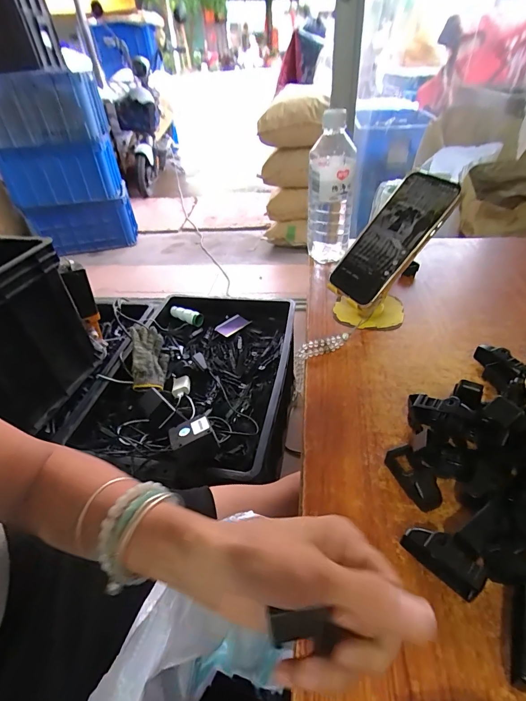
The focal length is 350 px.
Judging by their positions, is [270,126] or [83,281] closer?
[83,281]

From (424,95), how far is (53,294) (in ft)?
8.373

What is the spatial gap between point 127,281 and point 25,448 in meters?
1.778

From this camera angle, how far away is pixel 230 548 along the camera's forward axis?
187 mm

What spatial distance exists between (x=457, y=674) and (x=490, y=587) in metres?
0.058

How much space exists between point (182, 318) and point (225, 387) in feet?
1.069

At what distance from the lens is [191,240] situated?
7.894ft

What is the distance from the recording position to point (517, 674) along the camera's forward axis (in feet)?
0.618

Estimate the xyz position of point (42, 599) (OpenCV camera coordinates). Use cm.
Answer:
(-20.0, 22.5, 31.9)

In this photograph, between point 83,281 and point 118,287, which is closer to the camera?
point 83,281

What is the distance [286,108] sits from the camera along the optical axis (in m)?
1.646

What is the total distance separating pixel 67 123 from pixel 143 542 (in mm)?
2351

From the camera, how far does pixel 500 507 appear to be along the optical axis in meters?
0.250

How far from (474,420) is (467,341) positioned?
17.6 centimetres

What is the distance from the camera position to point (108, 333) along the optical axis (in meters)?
1.046

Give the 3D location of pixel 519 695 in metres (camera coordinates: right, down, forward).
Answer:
(0.141, 0.190, 0.194)

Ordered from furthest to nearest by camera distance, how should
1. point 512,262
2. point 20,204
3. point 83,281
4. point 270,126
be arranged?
point 20,204
point 270,126
point 83,281
point 512,262

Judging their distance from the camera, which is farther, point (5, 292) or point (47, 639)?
point (5, 292)

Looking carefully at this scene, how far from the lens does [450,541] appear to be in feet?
0.783

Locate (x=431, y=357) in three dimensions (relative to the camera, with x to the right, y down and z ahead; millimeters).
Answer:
(195, 9, 408)

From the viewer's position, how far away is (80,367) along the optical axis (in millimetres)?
805

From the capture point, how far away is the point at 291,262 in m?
2.035

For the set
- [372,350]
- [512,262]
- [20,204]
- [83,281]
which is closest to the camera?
[372,350]
